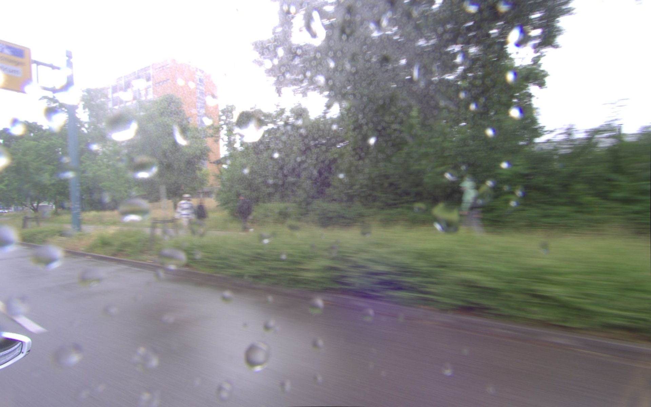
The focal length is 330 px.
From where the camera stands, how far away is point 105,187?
3549cm

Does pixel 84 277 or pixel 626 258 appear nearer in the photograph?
pixel 626 258

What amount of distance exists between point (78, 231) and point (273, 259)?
10702 millimetres

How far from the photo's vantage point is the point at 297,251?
19.8 ft

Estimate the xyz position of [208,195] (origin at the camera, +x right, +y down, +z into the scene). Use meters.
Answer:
(-15.15, -1.77, 42.97)

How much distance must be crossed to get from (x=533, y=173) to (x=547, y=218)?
168 cm

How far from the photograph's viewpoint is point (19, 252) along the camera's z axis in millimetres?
12276

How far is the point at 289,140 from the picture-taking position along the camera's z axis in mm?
27917

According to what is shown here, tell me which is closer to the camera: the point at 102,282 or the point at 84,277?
the point at 102,282

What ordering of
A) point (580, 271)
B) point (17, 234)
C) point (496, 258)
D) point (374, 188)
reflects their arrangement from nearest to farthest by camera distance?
point (580, 271) < point (496, 258) < point (374, 188) < point (17, 234)

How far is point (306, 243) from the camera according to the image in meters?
6.05

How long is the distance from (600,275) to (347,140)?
79.6ft

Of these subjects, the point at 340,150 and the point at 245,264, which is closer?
the point at 245,264

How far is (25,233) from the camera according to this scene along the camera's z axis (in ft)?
53.2

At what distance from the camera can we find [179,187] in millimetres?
32826

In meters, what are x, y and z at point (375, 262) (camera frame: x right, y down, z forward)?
(0.76, 0.78, 5.10)

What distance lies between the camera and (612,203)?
8988 mm

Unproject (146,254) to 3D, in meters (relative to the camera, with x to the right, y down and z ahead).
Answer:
(-5.59, 1.33, 10.37)

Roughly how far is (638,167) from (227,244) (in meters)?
10.1

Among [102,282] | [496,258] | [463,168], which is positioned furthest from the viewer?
[463,168]

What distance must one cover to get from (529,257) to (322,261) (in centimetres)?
302

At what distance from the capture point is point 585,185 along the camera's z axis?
8768mm

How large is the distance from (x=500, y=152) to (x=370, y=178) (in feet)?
14.8
